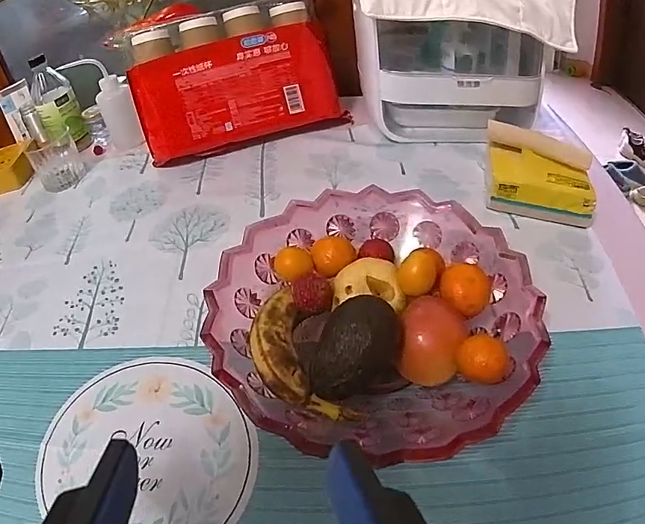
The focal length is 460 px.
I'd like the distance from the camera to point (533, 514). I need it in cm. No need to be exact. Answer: 28 centimeters
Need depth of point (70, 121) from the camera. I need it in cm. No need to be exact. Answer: 68 centimeters
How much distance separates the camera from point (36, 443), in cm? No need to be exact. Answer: 33 centimeters
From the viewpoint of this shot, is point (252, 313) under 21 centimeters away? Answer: No
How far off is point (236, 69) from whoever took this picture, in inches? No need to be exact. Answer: 23 inches
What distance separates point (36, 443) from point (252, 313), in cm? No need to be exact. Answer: 24 centimeters
